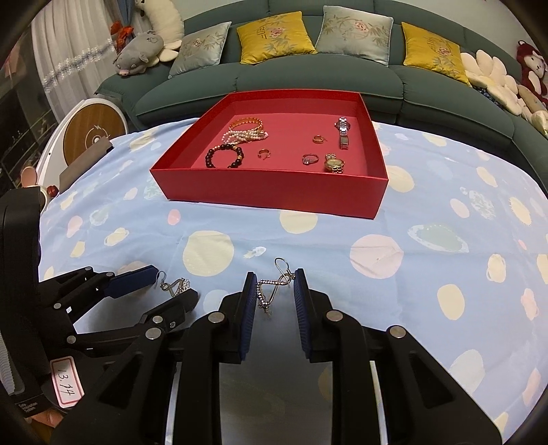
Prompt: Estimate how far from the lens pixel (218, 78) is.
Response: 794 millimeters

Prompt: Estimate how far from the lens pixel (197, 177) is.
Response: 195 millimeters

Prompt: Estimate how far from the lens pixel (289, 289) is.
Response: 156 millimeters

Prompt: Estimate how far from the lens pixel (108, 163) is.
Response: 363 millimeters

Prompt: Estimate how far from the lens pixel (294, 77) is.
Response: 698 millimeters

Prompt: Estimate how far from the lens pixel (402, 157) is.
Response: 239 millimeters

